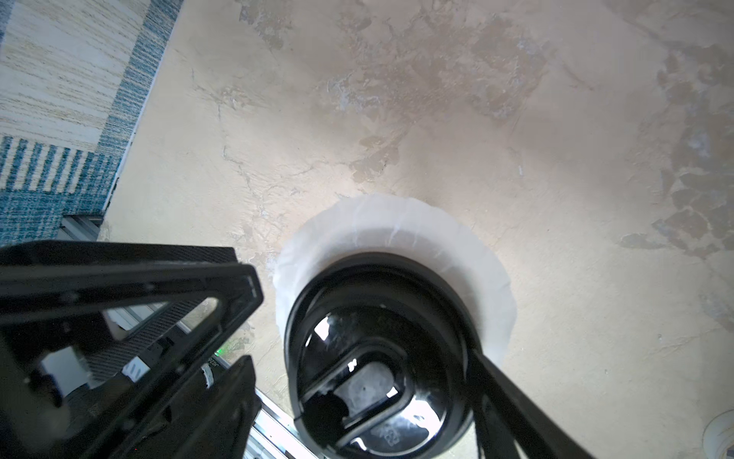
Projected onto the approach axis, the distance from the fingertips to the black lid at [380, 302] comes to 0.5 inches.
